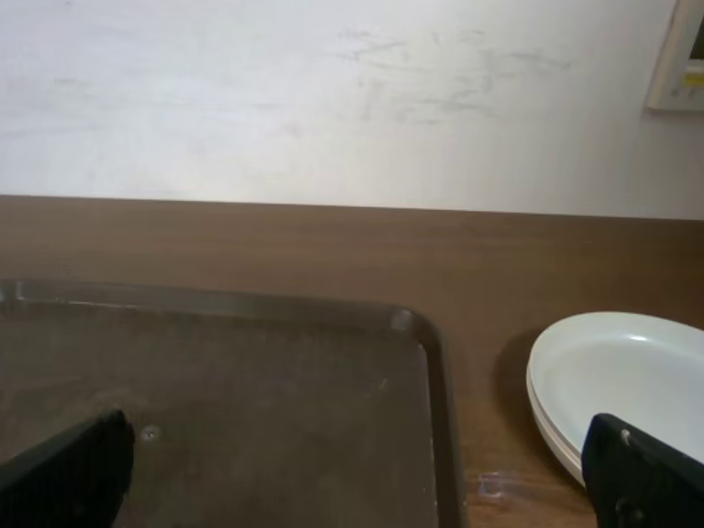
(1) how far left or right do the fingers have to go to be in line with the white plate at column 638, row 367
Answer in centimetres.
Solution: right 21.2 centimetres
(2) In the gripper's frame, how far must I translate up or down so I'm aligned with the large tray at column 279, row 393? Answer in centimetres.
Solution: down 14.8 centimetres
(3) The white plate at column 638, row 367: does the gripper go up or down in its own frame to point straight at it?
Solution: down
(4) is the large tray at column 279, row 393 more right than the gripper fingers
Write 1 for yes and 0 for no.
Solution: 0
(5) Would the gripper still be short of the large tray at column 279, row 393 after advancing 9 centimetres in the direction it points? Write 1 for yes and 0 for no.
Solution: 1
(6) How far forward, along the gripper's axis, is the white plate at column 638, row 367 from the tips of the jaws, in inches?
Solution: approximately 8.7 inches
